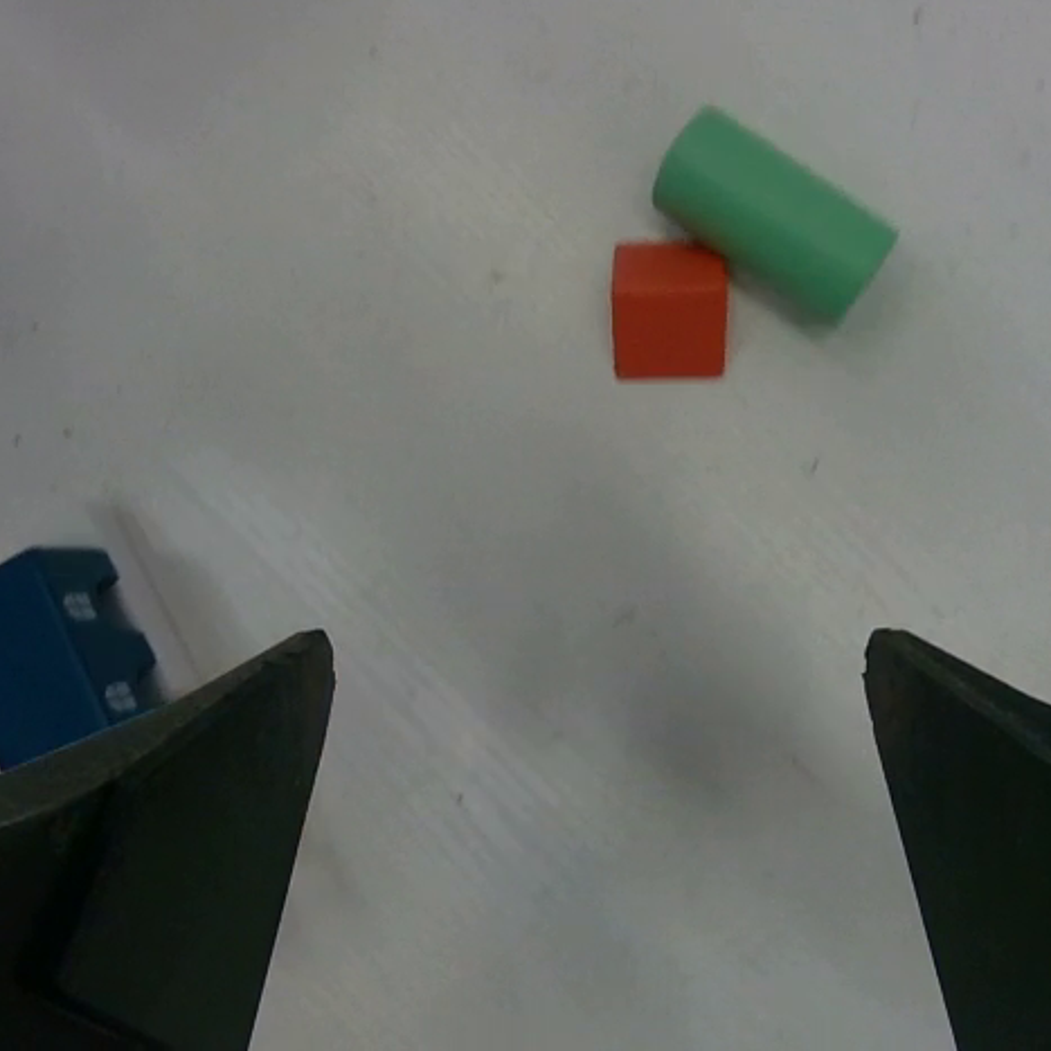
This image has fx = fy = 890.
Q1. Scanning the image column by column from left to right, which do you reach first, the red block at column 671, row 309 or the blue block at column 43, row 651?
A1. the blue block

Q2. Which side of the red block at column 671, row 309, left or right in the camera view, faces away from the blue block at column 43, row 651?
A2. right

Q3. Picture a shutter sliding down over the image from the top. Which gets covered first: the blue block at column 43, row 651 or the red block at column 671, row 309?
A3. the red block

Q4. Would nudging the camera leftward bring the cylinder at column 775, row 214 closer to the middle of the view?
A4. no

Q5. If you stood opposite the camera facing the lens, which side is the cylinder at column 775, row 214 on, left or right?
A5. left

